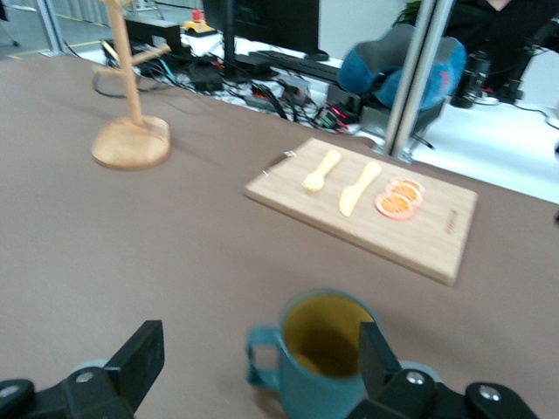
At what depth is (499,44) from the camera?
1.352 m

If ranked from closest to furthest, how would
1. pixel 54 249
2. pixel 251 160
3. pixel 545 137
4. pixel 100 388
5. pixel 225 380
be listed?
pixel 100 388 < pixel 225 380 < pixel 54 249 < pixel 251 160 < pixel 545 137

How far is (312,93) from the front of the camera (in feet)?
3.355

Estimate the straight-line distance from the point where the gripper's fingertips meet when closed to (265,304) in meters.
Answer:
0.234

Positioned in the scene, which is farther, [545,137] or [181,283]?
[545,137]

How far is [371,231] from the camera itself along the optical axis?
48.7cm

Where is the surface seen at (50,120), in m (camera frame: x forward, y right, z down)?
(0.735, -0.509, -0.203)

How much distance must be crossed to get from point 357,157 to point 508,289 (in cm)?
33.8

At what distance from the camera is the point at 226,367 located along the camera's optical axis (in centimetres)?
33.1

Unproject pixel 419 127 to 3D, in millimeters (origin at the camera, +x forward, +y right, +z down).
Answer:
(796, 325, -204)

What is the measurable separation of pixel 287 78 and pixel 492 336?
0.789 m

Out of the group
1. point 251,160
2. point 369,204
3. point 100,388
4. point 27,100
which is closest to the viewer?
point 100,388

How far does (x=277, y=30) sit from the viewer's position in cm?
101.4

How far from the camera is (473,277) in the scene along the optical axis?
17.77 inches

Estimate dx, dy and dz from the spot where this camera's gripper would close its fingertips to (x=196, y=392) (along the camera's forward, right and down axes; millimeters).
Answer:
(147, -69, 103)

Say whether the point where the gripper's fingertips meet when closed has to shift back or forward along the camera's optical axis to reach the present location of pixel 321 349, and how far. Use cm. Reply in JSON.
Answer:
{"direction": "forward", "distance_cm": 16.8}

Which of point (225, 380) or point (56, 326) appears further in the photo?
point (56, 326)

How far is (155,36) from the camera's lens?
43.05 inches

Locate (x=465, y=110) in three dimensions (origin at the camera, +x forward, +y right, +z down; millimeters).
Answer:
(1005, 547, -308)

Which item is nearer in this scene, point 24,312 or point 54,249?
point 24,312

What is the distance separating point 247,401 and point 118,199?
37.2cm

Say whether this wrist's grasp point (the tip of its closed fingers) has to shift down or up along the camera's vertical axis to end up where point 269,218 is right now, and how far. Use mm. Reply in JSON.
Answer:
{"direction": "up", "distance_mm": 54}

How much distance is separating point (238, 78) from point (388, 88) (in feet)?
1.598

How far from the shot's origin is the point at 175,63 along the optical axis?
40.95 inches

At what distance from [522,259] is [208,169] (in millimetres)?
522

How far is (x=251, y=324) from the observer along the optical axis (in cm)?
37.2

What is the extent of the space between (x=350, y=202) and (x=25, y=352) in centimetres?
44.1
